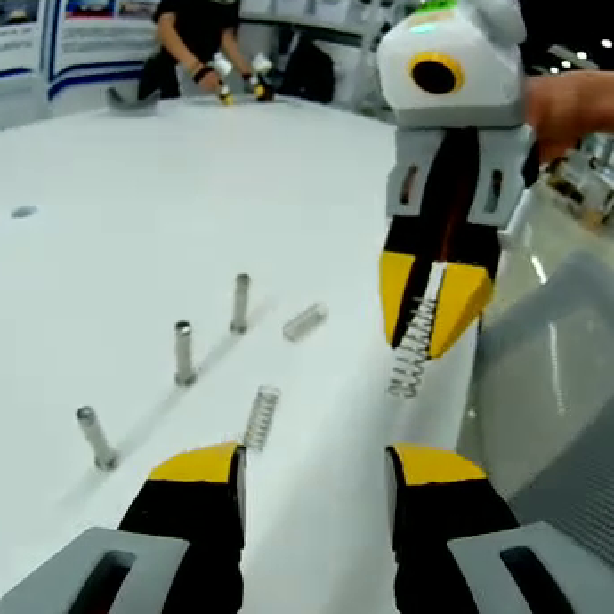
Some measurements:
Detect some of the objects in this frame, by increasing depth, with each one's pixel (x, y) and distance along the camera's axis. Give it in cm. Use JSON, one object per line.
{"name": "metal cylinder", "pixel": [105, 458], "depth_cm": 19.2}
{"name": "metal cylinder", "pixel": [185, 372], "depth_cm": 26.8}
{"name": "metal cylinder", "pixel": [242, 283], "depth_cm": 31.1}
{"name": "metal cylinder", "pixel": [307, 321], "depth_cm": 35.8}

